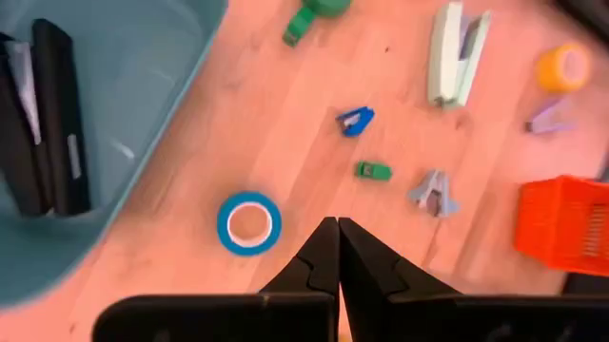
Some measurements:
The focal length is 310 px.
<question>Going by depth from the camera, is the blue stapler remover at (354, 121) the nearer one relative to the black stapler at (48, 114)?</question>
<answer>nope</answer>
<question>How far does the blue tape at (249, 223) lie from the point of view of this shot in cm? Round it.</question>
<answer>Roughly 31cm.</answer>
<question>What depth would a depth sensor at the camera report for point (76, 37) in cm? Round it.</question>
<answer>Around 27cm.</answer>
